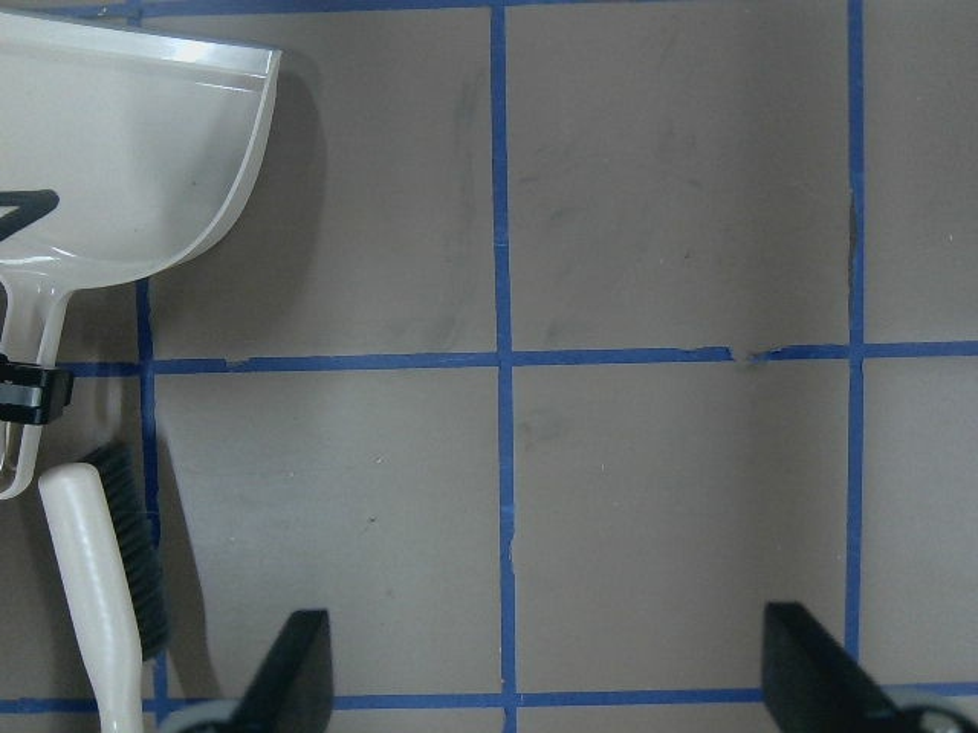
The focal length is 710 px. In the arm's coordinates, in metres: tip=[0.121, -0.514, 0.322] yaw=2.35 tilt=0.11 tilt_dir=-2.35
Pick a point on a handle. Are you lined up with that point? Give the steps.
Handle: pixel (80, 519)
Going straight down, the gripper lands at: (515, 457)
Error right in the image ≈ -0.266 m
Error up in the image ≈ -0.026 m
Image right, in the arm's axes = (cos(yaw), sin(yaw)) = (cos(2.35), sin(2.35)) = (-0.703, 0.711)
Image up, in the arm's axes = (-sin(yaw), cos(yaw)) = (-0.711, -0.703)
Move = error right × image right + error up × image up = -0.266 × (-0.703, 0.711) + (-0.026) × (-0.711, -0.703) = (0.205, -0.171) m
Target = tip + move = (0.121, -0.514) + (0.205, -0.171) = (0.326, -0.685) m
Length of the move = √(0.205² + (-0.171)²) = 0.267 m
Lined up (within 0.02 m)? 0.267 ≥ 0.02, so no
